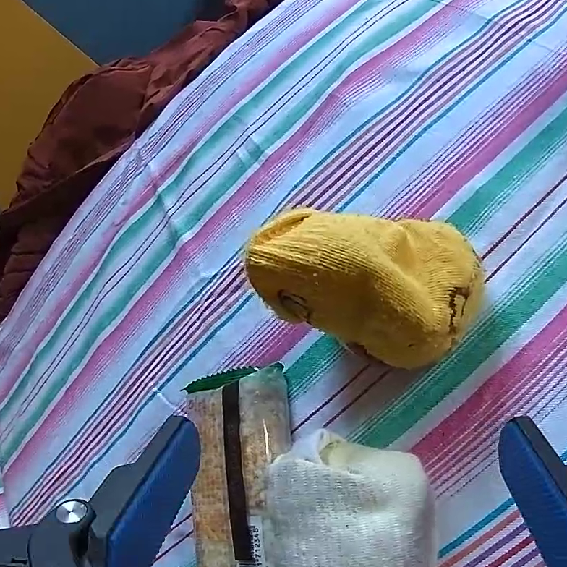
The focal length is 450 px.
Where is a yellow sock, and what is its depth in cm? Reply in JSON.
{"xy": [395, 289], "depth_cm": 12.6}
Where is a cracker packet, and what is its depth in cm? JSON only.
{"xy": [239, 410], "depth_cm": 17.5}
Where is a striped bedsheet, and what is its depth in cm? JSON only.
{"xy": [440, 77], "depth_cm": 21.5}
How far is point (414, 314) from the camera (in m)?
0.127
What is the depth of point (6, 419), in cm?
31.5
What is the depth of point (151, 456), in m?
0.093
